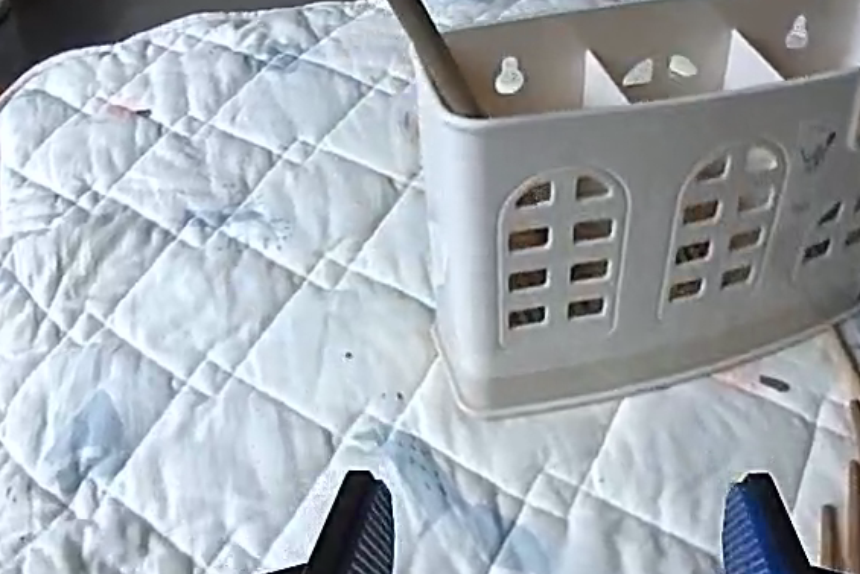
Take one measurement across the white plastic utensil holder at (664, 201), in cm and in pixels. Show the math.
Actual span ≈ 15.1 cm
Opposite edges: (651, 2), (693, 374)
Span in pixels = √((693 − 651)² + (374 − 2)²) = 374 px
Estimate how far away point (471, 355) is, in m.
0.351
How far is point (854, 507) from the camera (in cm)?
33.7
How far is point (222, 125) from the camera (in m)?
0.513
